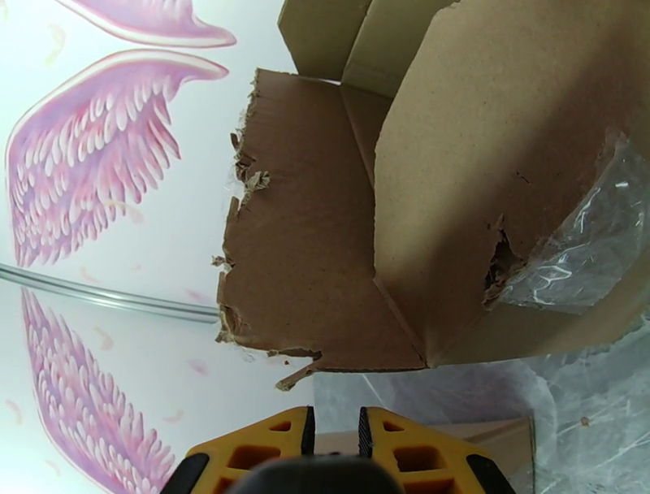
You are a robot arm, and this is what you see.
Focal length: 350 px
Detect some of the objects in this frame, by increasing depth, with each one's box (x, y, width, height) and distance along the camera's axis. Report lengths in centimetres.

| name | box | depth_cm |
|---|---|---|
| clear plastic tape | [500, 136, 150, 178] | 6.9 |
| flat cardboard piece | [375, 0, 275, 366] | 7.4 |
| torn brown cardboard box | [218, 0, 432, 388] | 9.7 |
| flat cardboard piece | [218, 71, 206, 317] | 11.7 |
| flat cardboard piece | [314, 418, 221, 76] | 18.9 |
| white cabinet with wings | [0, 0, 293, 308] | 35.9 |

